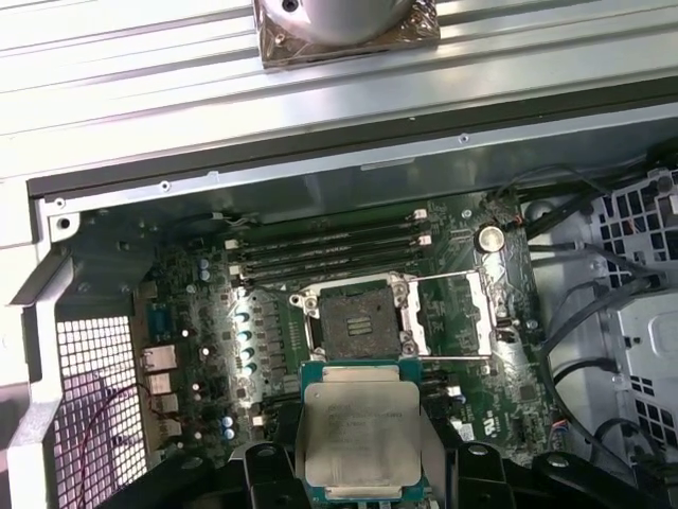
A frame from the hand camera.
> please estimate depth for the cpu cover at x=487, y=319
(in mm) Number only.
281
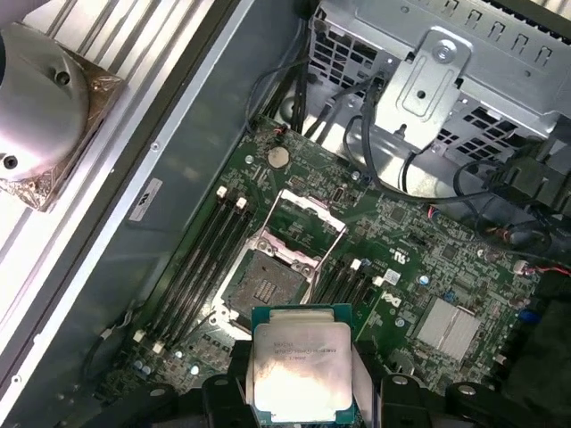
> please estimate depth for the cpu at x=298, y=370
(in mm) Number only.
153
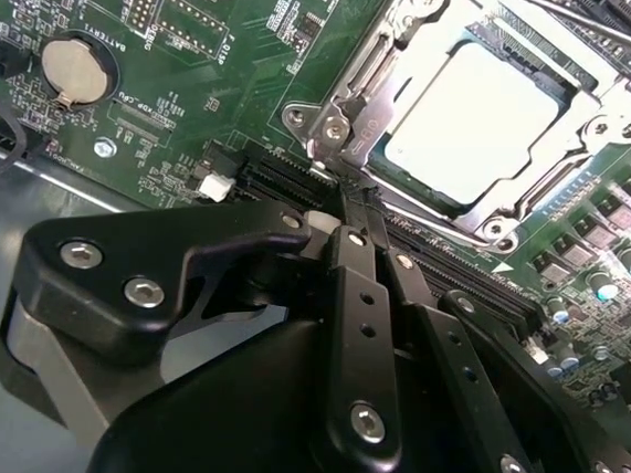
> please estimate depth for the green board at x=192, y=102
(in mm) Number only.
144
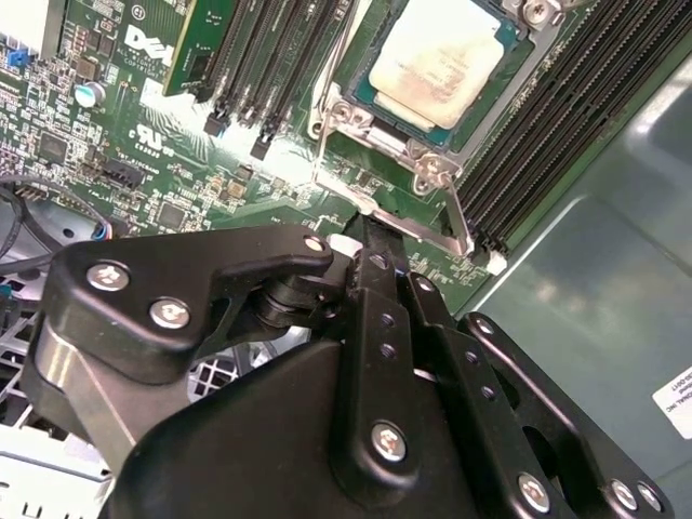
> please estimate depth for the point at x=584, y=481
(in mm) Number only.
82
